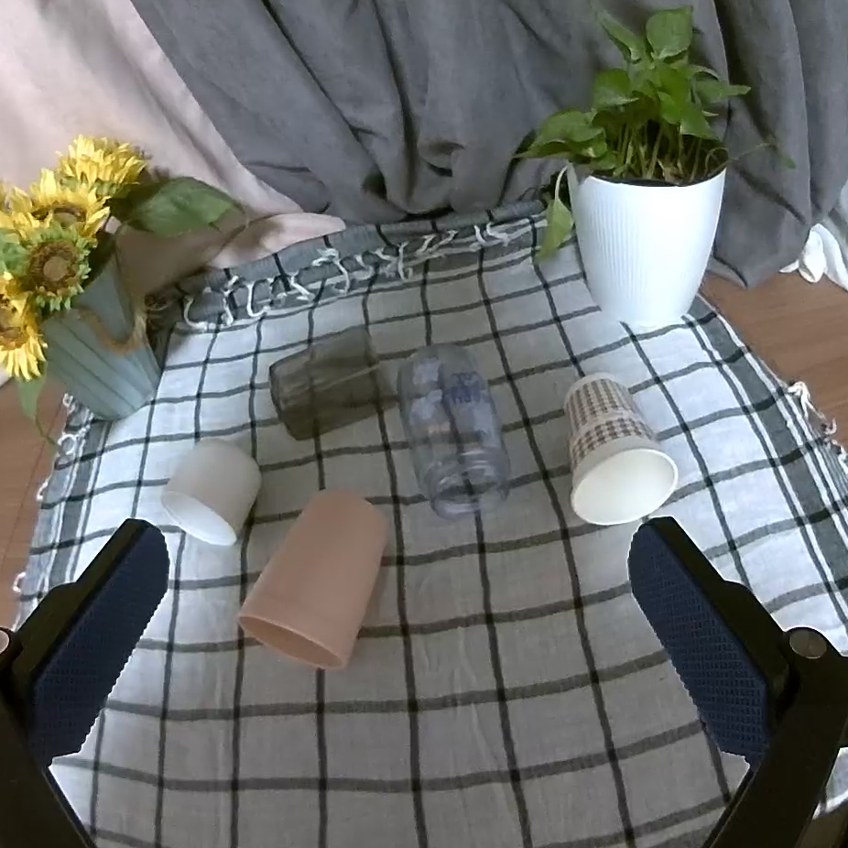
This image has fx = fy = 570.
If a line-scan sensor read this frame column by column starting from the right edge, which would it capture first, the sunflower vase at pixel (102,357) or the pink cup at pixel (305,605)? the pink cup
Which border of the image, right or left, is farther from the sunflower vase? right
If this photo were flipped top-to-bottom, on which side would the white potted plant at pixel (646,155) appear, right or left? right
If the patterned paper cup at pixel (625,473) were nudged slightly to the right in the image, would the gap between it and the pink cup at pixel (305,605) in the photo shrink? no
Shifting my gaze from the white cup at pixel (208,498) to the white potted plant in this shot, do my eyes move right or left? right
